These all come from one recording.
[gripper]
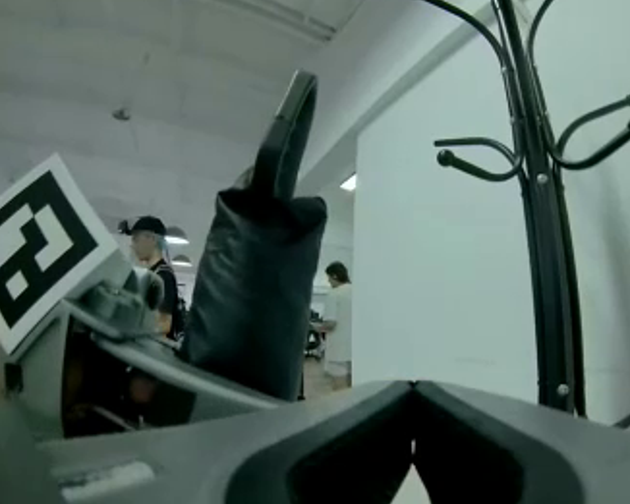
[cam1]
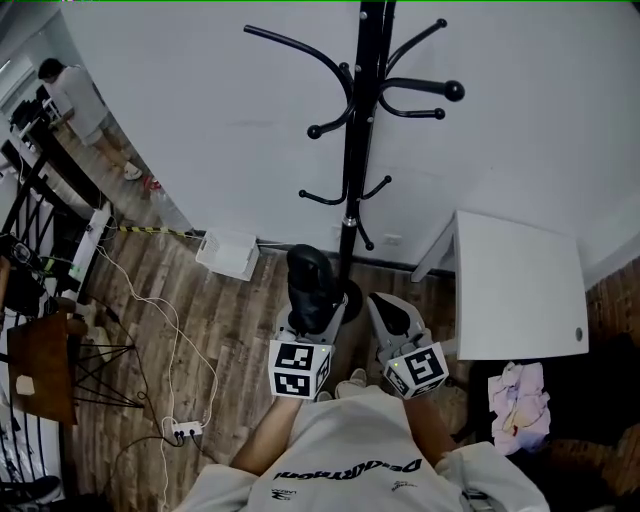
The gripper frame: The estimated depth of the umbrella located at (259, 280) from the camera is 0.156 m.
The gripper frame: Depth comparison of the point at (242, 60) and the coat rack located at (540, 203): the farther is the point at (242, 60).
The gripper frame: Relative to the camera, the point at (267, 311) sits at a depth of 0.154 m.
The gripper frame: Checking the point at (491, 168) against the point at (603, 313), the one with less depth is the point at (603, 313).
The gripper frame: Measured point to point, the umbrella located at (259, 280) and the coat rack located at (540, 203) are 0.327 m apart.
